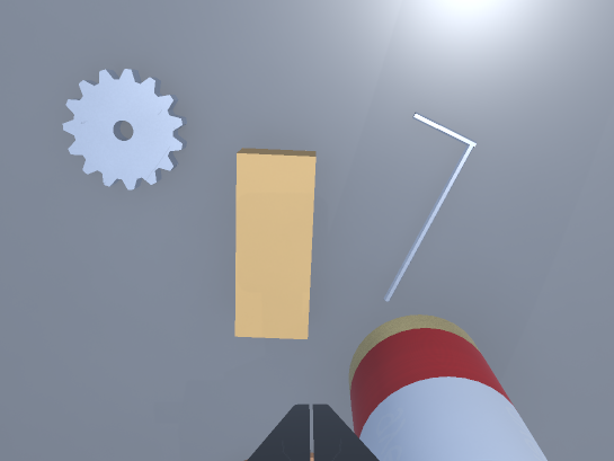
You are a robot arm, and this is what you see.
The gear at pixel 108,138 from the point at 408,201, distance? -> Approx. 13.1 cm.
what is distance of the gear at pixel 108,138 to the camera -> Approx. 23.5 cm.
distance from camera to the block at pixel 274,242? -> Approx. 23.6 cm.
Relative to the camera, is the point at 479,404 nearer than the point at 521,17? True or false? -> True.
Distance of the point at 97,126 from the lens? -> Approx. 23.4 cm.
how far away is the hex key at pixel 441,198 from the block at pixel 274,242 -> Approx. 7.6 cm.
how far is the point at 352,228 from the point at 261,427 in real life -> Approx. 11.1 cm.
